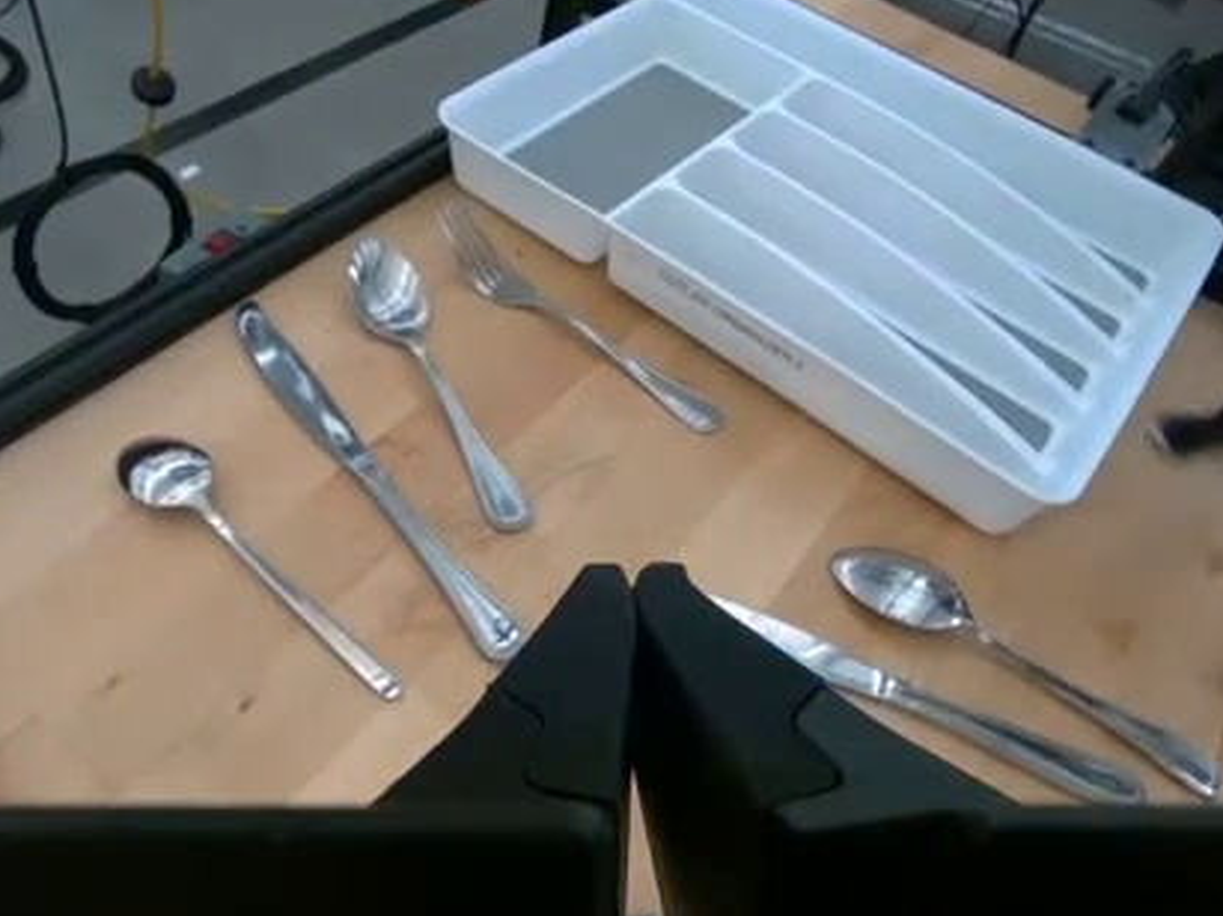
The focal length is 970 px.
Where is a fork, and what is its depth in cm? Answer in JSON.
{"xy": [676, 400], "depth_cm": 49.2}
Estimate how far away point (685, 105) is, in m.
0.652
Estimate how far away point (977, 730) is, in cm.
40.0
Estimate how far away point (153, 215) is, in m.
1.709
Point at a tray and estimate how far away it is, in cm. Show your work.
Pixel: (849, 203)
Opposite edges: (547, 48), (1142, 397)
Apparent size = sqrt((1142 - 547)^2 + (397 - 48)^2) = 690 px
Actual size: about 39.3 cm
Depth = focal length * actual size / apparent size = 970 * 39.3 / 690 = 55.2 cm
